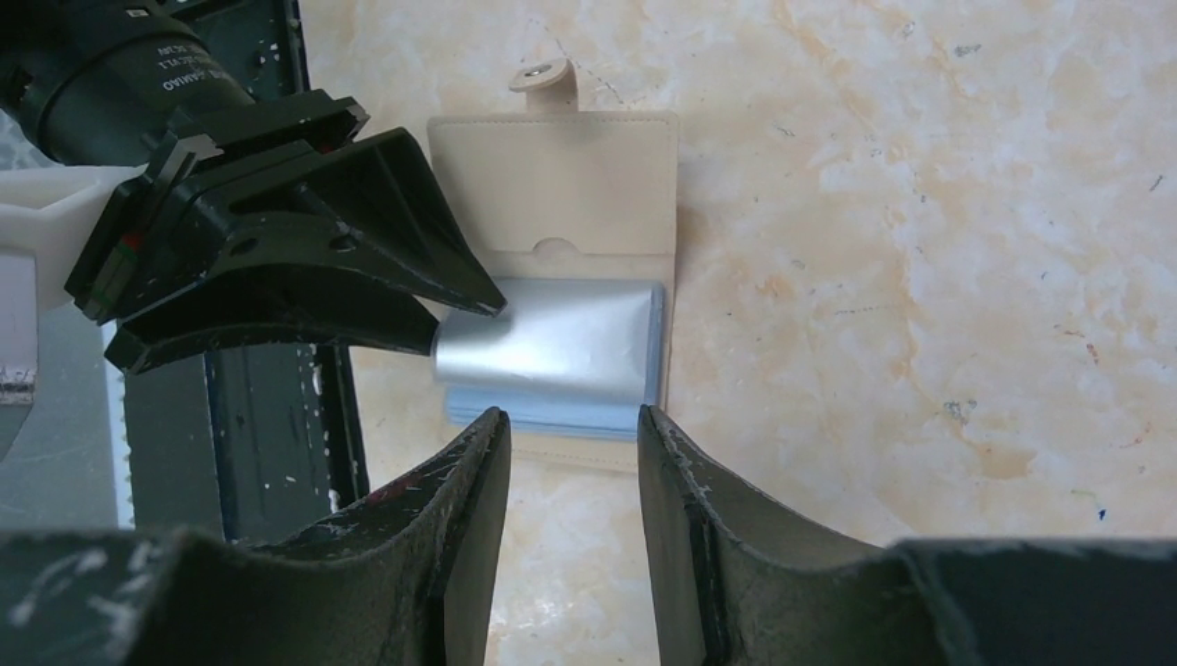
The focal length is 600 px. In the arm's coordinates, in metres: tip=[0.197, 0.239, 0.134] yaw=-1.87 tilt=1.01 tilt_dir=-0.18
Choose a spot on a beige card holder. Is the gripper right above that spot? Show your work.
Beige card holder: pixel (557, 174)
Where the gripper would land: (623, 419)
Gap right in the picture: about -0.023 m
Gap up in the picture: about 0.098 m
Picture right, in the arm's axes = (cos(yaw), sin(yaw)) = (cos(-1.87), sin(-1.87)) = (-0.295, -0.956)
Picture up, in the arm's axes = (-sin(yaw), cos(yaw)) = (0.956, -0.295)
Move = gap right * picture right + gap up * picture up = -0.023 * (-0.295, -0.956) + 0.098 * (0.956, -0.295) = (0.100, -0.007) m
New position = tip + move = (0.197, 0.239) + (0.100, -0.007) = (0.297, 0.232) m
Distance to move = sqrt(0.100^2 + (-0.007)^2) = 0.100 m
Lined up (within 0.02 m)? 0.100 >= 0.02, so no
